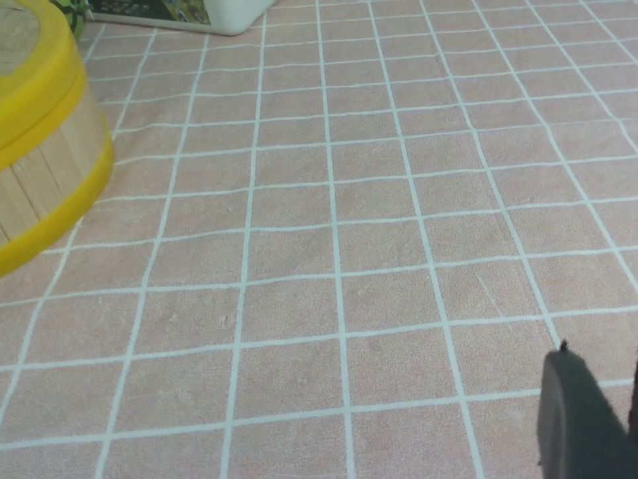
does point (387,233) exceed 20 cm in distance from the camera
Yep.
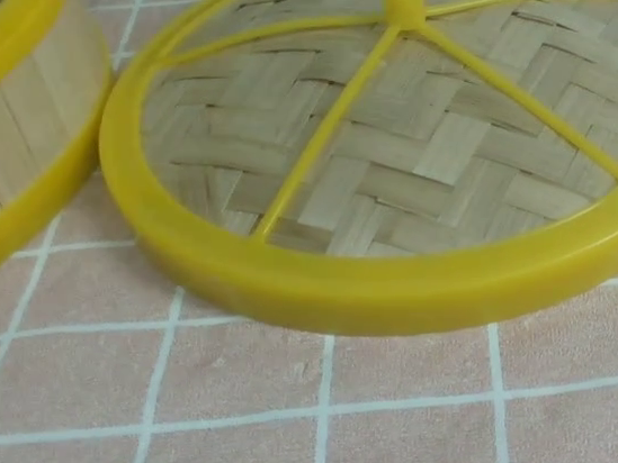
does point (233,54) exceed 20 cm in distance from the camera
Yep.
